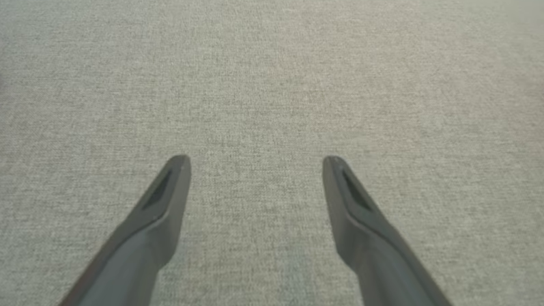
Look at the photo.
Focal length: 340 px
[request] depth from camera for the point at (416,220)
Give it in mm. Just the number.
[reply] 145
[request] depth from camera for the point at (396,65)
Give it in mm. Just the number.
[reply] 216
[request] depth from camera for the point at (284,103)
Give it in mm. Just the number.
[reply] 180
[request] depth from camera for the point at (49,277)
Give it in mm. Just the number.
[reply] 109
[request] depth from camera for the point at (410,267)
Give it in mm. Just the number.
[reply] 73
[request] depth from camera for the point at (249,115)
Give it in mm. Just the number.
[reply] 171
